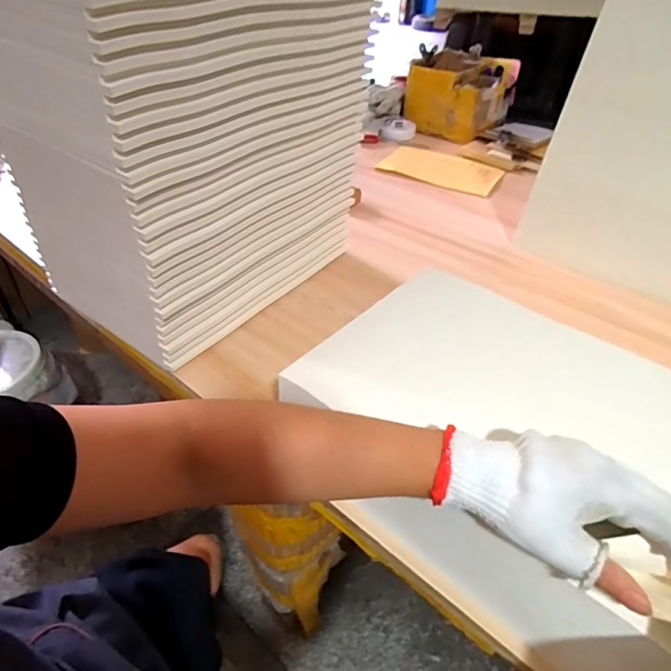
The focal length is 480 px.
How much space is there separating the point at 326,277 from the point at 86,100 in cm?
42.6

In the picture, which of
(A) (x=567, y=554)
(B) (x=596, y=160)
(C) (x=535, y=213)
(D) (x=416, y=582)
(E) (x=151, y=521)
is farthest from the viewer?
(E) (x=151, y=521)

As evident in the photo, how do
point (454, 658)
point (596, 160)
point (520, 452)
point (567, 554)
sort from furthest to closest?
1. point (454, 658)
2. point (596, 160)
3. point (520, 452)
4. point (567, 554)

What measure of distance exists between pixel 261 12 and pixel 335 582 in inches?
47.29

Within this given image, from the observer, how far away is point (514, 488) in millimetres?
319

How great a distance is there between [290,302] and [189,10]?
389 mm

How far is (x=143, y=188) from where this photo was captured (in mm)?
415

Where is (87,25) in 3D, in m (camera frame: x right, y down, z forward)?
(-0.182, -0.227, 0.331)

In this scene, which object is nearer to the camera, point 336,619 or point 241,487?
point 241,487

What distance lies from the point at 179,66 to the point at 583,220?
660 millimetres

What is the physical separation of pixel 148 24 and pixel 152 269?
0.213 meters

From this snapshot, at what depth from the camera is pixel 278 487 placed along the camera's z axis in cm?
33.6

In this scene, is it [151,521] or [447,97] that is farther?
[151,521]

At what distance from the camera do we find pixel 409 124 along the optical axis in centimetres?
122.7

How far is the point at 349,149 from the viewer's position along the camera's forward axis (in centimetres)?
66.3

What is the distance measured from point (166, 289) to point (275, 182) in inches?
7.28

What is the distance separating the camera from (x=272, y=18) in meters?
0.454

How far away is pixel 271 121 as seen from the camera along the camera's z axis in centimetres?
51.5

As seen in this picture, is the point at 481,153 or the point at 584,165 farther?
the point at 481,153

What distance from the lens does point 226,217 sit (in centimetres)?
52.1

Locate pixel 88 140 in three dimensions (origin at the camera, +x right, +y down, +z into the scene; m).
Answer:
(-0.226, -0.178, 0.415)

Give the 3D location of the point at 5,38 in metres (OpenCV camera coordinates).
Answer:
(-0.307, -0.276, 0.414)

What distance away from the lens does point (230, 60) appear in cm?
43.1
